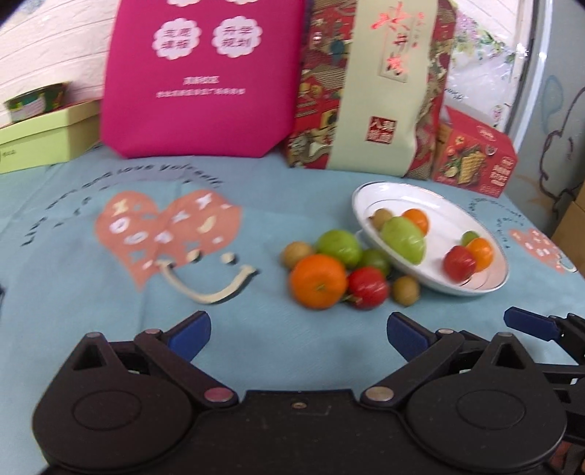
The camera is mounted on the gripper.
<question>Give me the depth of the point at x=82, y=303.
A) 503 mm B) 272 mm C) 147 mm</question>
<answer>C</answer>
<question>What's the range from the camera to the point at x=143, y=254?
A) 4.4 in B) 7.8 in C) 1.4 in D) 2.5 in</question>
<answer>B</answer>
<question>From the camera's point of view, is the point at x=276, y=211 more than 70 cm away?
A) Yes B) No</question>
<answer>B</answer>
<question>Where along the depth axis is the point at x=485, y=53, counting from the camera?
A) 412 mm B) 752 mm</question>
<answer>A</answer>
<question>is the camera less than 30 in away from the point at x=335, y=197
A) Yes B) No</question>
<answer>A</answer>
